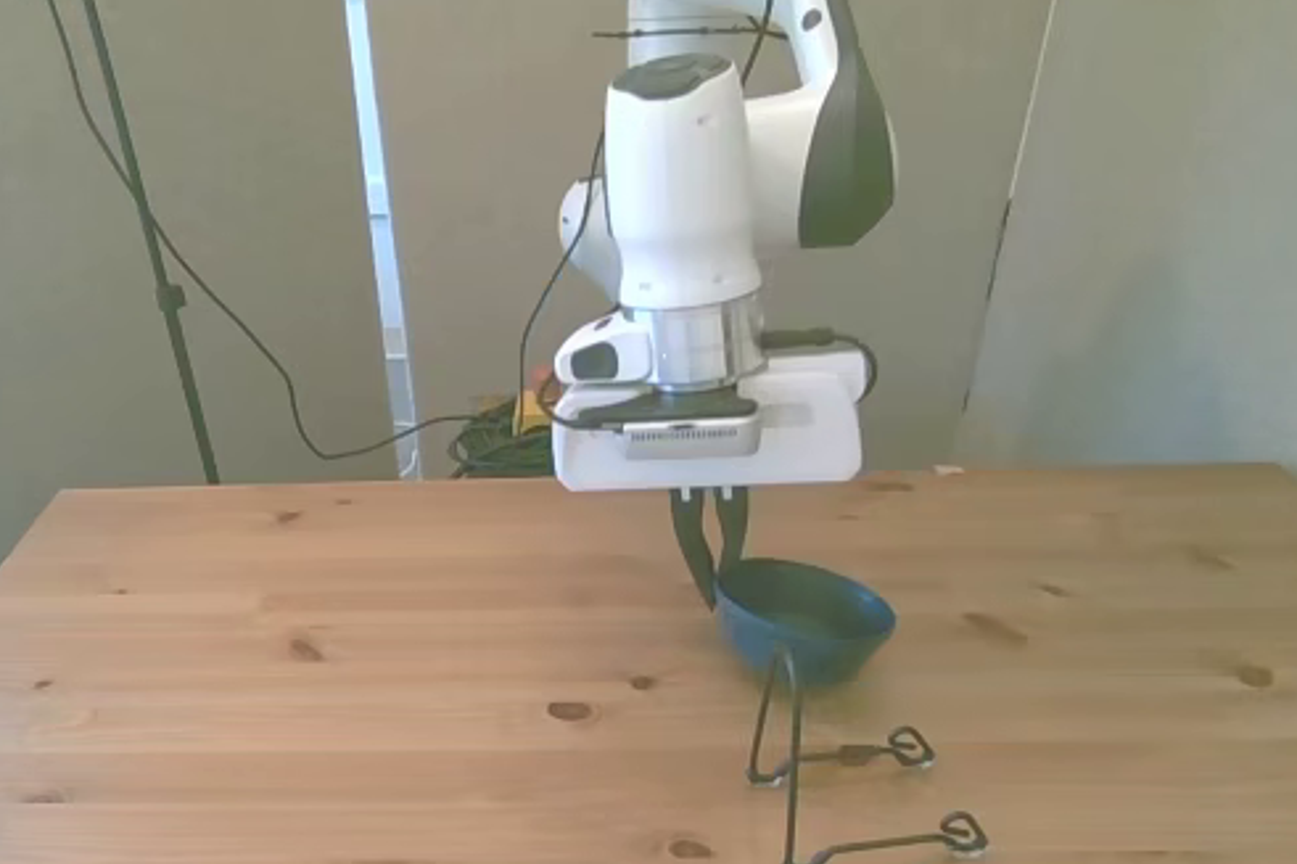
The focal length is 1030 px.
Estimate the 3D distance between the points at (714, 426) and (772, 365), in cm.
5.2
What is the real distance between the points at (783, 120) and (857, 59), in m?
0.069
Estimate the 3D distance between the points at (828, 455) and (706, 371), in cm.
9.7
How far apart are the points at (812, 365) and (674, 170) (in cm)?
14.7
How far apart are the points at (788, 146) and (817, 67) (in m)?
0.075
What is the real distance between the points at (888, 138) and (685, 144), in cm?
15.2
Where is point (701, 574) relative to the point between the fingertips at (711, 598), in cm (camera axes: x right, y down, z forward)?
-1.1, -1.7, -1.8
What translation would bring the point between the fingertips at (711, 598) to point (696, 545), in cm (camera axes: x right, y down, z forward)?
-1.6, -3.7, -2.8
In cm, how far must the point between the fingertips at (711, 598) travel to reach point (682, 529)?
6.2
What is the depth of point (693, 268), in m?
0.592
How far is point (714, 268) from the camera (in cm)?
59.4
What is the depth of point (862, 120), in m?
0.617
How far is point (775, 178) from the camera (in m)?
0.632
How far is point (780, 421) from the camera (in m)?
0.643
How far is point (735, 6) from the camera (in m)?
0.746
